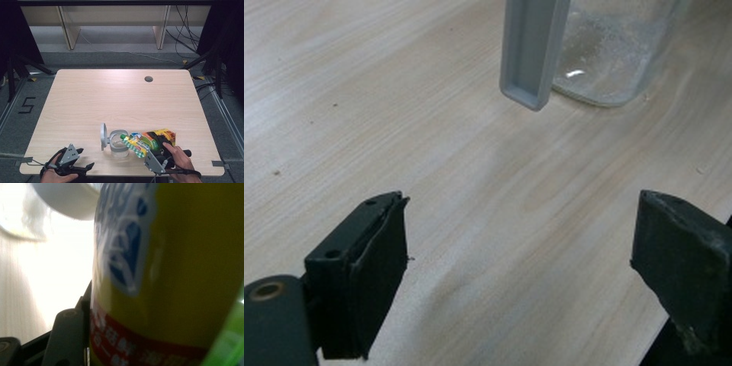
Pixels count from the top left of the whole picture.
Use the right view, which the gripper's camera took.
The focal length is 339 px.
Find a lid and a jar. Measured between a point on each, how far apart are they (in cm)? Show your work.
Lid: at (533, 47), depth ≈ 12.4 cm
Jar: at (617, 47), depth ≈ 20.1 cm
Difference in the image plane ≈ 6.7 cm
Depth difference = 20.1 - 12.4 = 7.7 cm
Distance = sqrt(difference in the image plane^2 + depth difference^2) = sqrt(6.7^2 + 7.7^2) = 10.2 cm
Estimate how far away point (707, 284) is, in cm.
6.9
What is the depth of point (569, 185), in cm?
15.0
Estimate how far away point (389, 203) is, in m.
0.085
